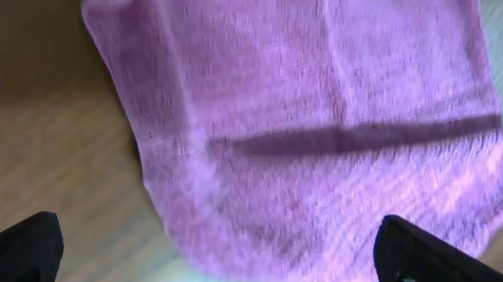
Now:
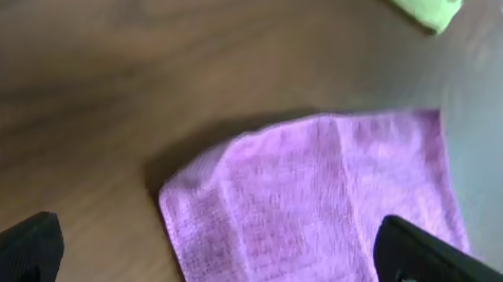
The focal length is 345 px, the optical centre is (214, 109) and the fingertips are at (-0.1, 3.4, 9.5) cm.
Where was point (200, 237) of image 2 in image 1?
[133, 54]
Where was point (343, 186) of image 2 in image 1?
[317, 6]
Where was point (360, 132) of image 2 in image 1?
out of view
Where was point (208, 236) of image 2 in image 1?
[141, 53]
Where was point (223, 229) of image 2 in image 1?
[155, 45]
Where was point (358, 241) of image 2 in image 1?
[333, 66]
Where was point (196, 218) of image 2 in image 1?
[125, 34]
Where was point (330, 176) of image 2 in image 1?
out of view
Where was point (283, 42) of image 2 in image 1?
out of view
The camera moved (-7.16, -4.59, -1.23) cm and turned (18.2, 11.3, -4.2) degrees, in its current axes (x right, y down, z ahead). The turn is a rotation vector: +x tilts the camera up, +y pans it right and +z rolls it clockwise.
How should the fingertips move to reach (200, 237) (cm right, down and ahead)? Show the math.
Match in image 1: (133, 54)
Lens distortion: small
Corrected for the turn = (133, 54) rotated by (-18.2, -11.3, 4.2) degrees = (57, 156)
Parallax in x = 57 - 200 = -143 px
Pixels from centre = 57 - 214 = -157 px
Depth = (focal length * move right - pixels from centre * move ahead) / parallax = (345 * (-7.16) - (-157) * (-1.23)) / (-143) = (-2470.2 - 193.11) / (-143) = -2663.31 / (-143) = 18.6 cm
Right of the camera = (x - centre x) * depth / focal length = (200 - 214) * 18.6 / 345 = -0.8 cm
Down from the camera = (y - centre y) * depth / focal length = (237 - 109) * 18.6 / 345 = 6.9 cm
Offset = (right, down, depth) - fingertips = (-0.8, 6.9, 18.6) - (-0.1, 3.4, 9.5) = (-0.7, 3.5, 9.1) cm
Between the fingers? no
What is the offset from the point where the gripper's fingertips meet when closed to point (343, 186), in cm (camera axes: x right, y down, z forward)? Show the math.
Match in image 1: (317, 6)
Lens distortion: small
Corrected for the turn = (317, 6) rotated by (-18.2, -11.3, 4.2) degrees = (246, 125)
Parallax in x = 246 - 343 = -97 px
Pixels from centre = 246 - 214 = 32 px
Depth = (focal length * move right - pixels from centre * move ahead) / parallax = (345 * (-7.16) - 32 * (-1.23)) / (-97) = (-2470.2 - (-39.36)) / (-97) = -2430.84 / (-97) = 25.1 cm
Right of the camera = (x - centre x) * depth / focal length = (343 - 214) * 25.1 / 345 = 9.4 cm
Down from the camera = (y - centre y) * depth / focal length = (186 - 109) * 25.1 / 345 = 5.6 cm
Offset = (right, down, depth) - fingertips = (9.4, 5.6, 25.1) - (-0.1, 3.4, 9.5) = (9.5, 2.2, 15.6) cm
Between the fingers? no
